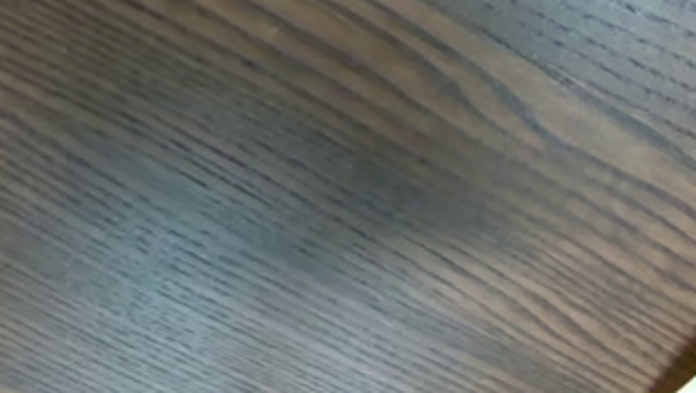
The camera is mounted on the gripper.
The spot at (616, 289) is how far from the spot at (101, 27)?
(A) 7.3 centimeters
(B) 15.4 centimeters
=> (B) 15.4 centimeters
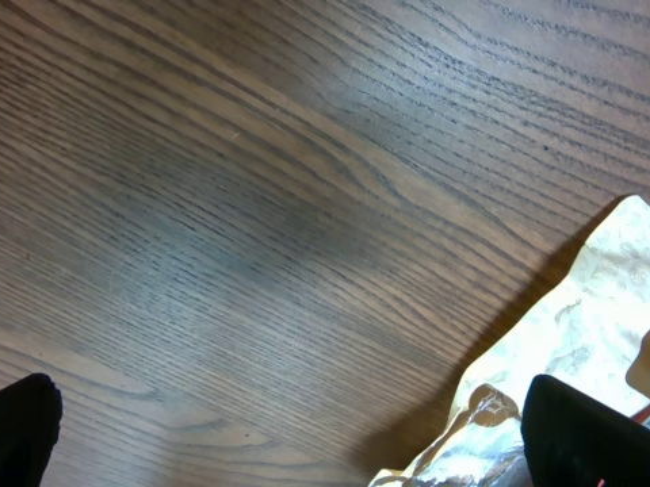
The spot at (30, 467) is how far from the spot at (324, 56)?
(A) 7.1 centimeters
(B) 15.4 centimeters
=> (B) 15.4 centimeters
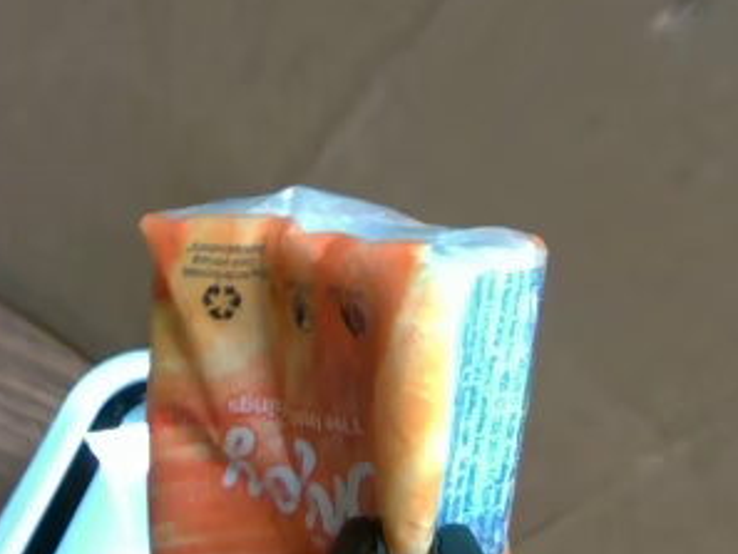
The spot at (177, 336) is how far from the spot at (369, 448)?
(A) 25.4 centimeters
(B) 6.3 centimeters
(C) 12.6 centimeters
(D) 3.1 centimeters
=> (D) 3.1 centimeters
